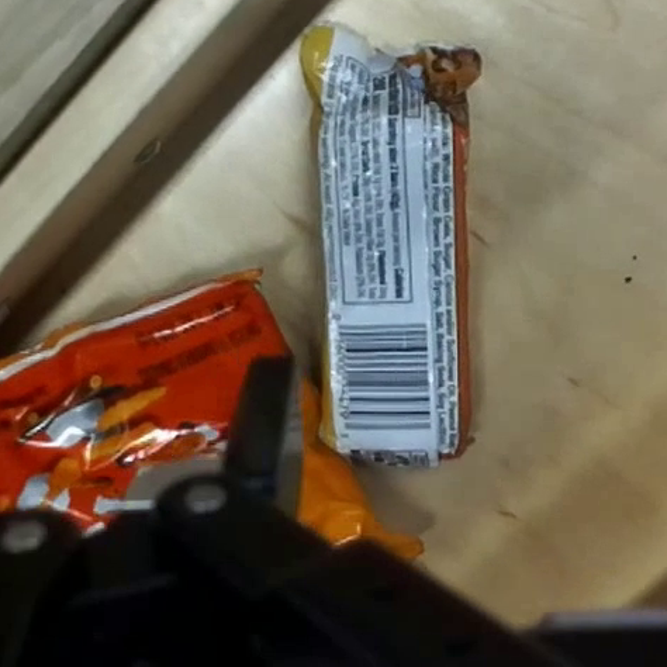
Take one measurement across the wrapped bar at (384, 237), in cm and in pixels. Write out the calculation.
Actual size ≈ 11.4 cm
Endpoints: (376, 464), (391, 54)
Size in the image = √((391 - 376)² + (464 - 54)²) = 410 px
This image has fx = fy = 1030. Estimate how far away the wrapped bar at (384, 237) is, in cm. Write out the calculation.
Distance = focal length × actual size / size in the image = 1030 × 11.4 / 410 = 28.6 cm
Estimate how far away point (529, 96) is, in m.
0.282
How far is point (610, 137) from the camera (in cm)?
28.5
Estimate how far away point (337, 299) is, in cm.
27.9
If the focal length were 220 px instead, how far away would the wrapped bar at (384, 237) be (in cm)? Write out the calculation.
Distance = focal length × actual size / size in the image = 220 × 11.4 / 410 = 6.1 cm
